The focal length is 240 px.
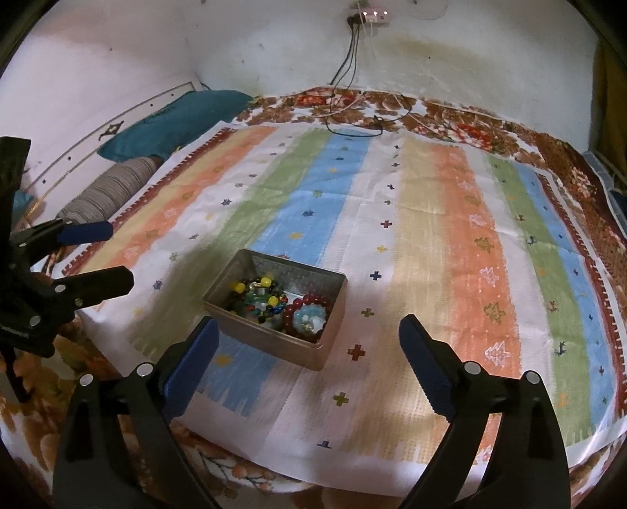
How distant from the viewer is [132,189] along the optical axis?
576 millimetres

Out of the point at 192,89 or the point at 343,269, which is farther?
the point at 192,89

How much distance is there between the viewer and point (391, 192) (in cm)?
45.6

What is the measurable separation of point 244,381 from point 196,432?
8.5 cm

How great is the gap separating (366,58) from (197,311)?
1.065 m

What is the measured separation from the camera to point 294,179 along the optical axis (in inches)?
20.60

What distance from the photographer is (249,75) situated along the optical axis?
935 millimetres

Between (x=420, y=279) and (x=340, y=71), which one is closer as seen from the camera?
(x=420, y=279)

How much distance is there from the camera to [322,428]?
0.191 meters

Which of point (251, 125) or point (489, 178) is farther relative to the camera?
point (251, 125)

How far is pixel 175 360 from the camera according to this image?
0.240ft

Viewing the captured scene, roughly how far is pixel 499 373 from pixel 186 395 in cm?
32.4

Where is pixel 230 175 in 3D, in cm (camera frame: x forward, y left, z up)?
(56.8, 21.1, 20.7)

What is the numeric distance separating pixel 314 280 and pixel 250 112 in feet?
3.119

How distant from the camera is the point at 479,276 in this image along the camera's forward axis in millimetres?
309

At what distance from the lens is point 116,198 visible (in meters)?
0.532

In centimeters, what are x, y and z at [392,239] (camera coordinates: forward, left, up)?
(37.1, -12.8, 2.7)

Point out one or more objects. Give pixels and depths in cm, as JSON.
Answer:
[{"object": "teal pillow", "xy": [176, 121], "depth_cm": 72.0}]
